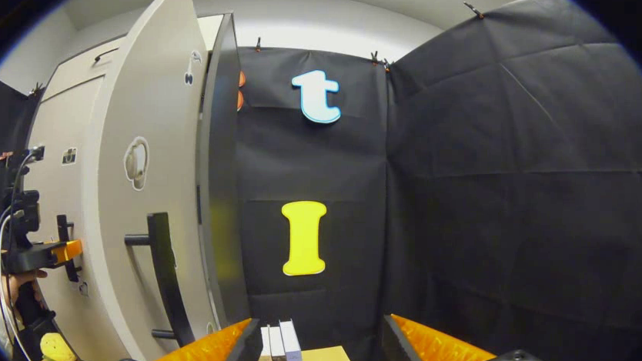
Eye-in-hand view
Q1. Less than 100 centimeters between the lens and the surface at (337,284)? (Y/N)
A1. Y

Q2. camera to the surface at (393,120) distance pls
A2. Maybe 57.6 centimeters.

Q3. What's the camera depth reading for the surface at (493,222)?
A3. Around 30.5 centimeters.

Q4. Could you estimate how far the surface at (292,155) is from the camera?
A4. About 54.3 centimeters.

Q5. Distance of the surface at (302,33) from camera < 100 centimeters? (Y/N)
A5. Y

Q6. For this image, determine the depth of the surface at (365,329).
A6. Estimated at 54.4 centimeters.

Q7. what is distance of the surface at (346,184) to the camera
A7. Somewhere near 56.6 centimeters.

